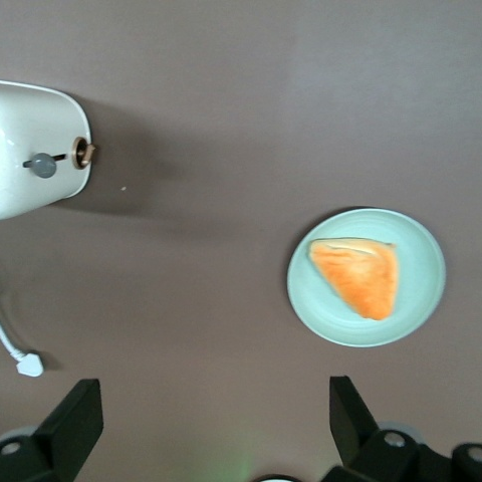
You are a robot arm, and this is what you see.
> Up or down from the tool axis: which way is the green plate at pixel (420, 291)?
down
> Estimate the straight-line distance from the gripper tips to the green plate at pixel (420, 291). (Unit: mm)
441 millimetres
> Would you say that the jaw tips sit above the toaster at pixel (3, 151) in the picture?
no
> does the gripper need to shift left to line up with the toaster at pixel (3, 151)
yes
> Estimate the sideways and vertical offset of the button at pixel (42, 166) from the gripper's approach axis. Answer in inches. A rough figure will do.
left by 7 inches and up by 4 inches
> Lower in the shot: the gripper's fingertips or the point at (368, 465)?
the point at (368, 465)
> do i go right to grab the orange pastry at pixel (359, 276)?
yes
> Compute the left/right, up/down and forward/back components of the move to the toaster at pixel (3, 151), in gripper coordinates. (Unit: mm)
left by 213 millimetres, up by 111 millimetres and forward by 214 millimetres
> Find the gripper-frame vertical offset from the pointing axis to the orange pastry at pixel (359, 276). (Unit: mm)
down by 32 millimetres
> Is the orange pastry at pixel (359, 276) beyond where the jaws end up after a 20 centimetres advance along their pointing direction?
yes
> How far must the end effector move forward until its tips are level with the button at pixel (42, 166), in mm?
231 millimetres
